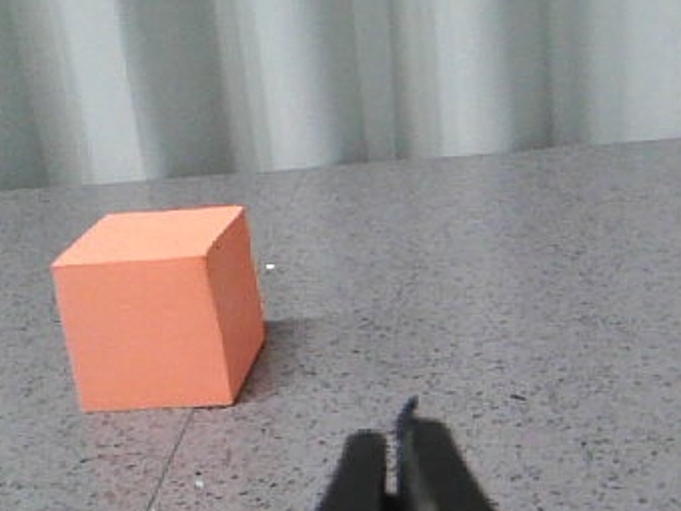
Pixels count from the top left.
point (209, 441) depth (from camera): 36 cm.
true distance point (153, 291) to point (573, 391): 16 cm.
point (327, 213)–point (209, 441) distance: 27 cm.
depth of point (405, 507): 9 cm.
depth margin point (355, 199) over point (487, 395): 26 cm.
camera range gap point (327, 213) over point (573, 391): 24 cm.
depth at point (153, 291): 38 cm.
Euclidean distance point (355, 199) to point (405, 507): 55 cm.
